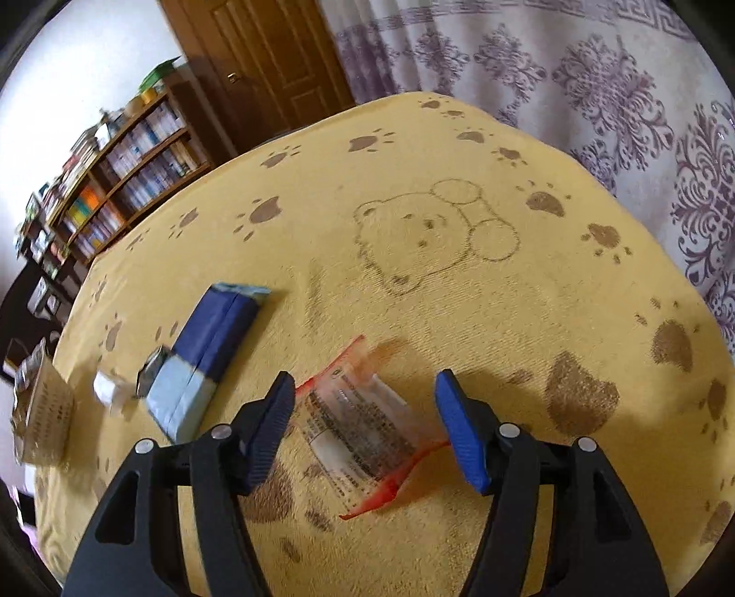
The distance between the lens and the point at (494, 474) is 0.061 m.
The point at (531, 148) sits 0.212 m from the camera.
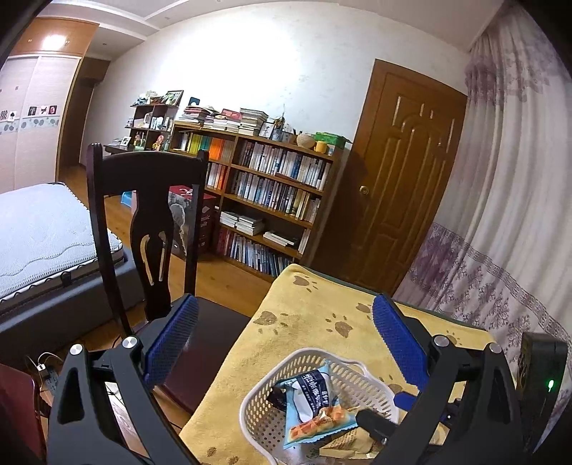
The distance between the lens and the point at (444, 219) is 1.211 m.
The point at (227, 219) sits 1.839 m from the camera.
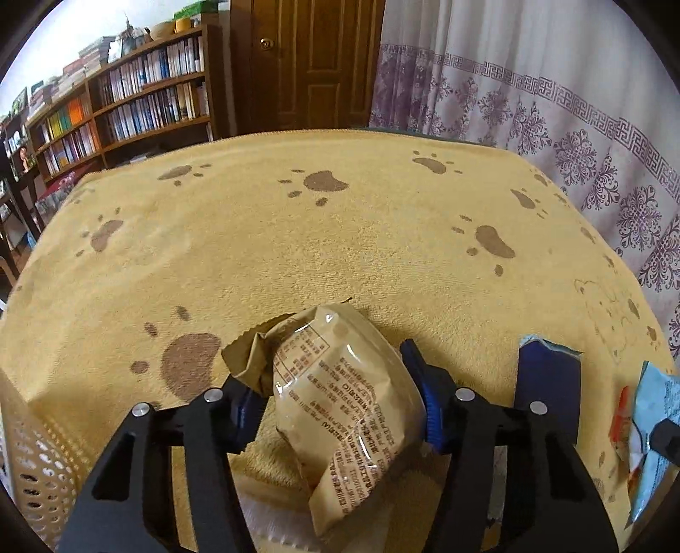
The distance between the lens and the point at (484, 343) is 0.140 m.
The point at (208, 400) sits 0.071 m from the camera.
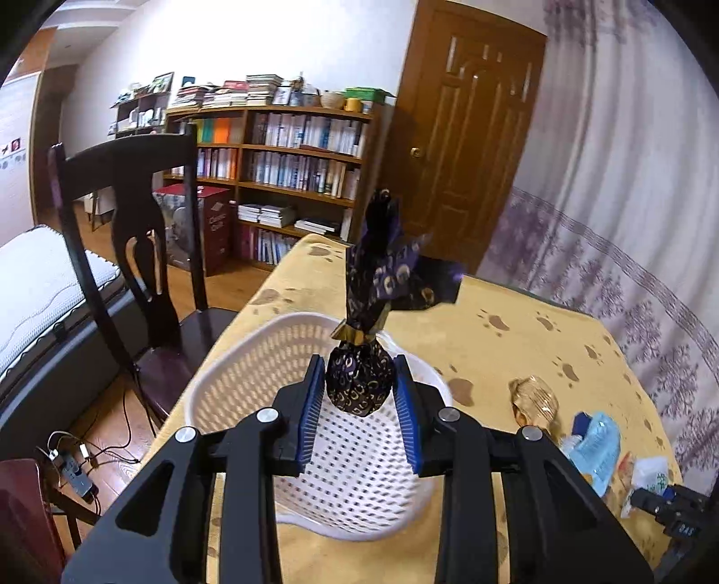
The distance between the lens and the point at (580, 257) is 0.811 m.
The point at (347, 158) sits 1.406 m from the camera.
